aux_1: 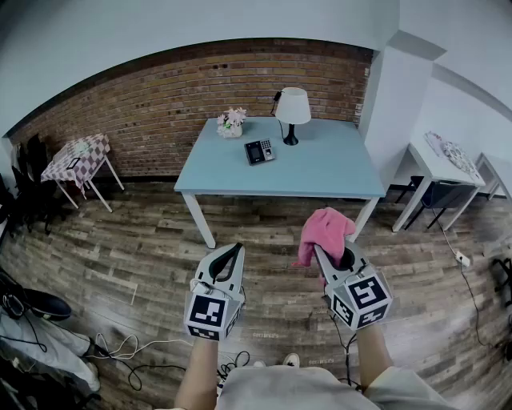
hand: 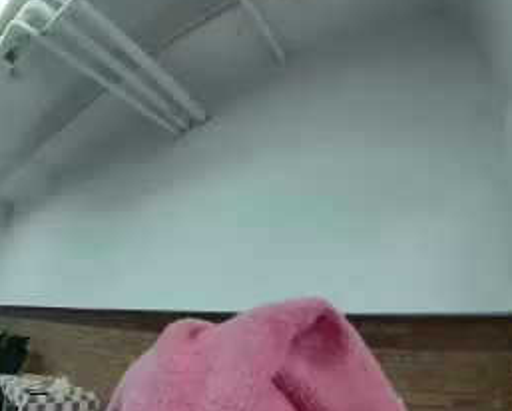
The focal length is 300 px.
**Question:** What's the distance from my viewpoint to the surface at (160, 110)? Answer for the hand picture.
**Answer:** about 6 ft

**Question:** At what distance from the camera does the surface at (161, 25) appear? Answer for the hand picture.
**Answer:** about 6 ft

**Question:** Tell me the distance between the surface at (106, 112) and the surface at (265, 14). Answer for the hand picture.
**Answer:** about 5 ft

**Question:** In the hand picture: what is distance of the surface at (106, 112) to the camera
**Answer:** about 8 ft

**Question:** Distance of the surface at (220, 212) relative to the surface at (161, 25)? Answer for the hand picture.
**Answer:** about 4 ft

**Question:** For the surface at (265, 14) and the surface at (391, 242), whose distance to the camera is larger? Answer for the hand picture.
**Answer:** the surface at (265, 14)

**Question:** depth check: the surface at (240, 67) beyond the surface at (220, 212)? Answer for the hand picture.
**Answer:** yes

